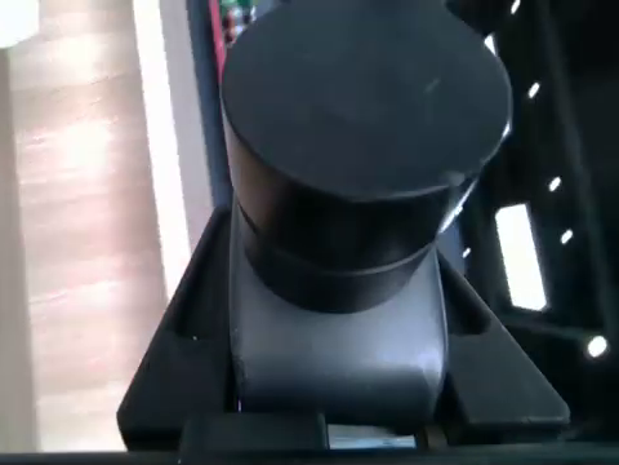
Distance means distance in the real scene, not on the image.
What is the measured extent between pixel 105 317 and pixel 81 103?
0.298m

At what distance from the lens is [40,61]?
56.9 centimetres

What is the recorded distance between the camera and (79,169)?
0.558 metres

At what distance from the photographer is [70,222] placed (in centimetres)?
55.0

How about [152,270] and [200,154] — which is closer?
[200,154]

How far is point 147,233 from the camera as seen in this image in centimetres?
55.2

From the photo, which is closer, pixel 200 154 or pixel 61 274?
pixel 200 154

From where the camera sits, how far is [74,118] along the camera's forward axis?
564 millimetres

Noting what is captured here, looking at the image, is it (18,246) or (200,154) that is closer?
(200,154)

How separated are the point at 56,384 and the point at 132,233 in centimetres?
22.2

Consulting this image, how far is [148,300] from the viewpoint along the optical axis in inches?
21.42

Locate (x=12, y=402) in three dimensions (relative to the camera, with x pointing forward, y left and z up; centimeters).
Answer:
(45.9, 34.4, -19.7)

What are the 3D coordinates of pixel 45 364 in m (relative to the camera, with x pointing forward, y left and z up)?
(0.527, 0.348, -0.175)

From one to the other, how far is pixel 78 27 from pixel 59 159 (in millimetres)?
194

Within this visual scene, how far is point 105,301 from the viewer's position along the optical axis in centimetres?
54.2

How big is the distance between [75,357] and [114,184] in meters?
0.237

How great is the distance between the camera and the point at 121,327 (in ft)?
1.769

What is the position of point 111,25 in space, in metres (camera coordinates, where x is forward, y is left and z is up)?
(0.578, 0.283, 0.297)

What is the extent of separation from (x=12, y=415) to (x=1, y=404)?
22 mm

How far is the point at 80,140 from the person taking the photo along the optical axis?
56.2 cm

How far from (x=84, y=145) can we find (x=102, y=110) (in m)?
0.055
